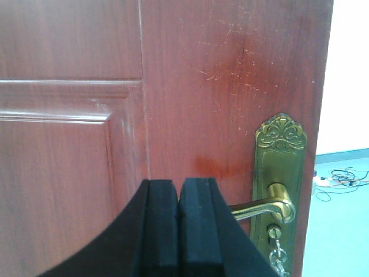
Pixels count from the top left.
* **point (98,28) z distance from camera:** 0.323 meters
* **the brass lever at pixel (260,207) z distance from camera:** 0.309 meters
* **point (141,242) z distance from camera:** 0.075 meters
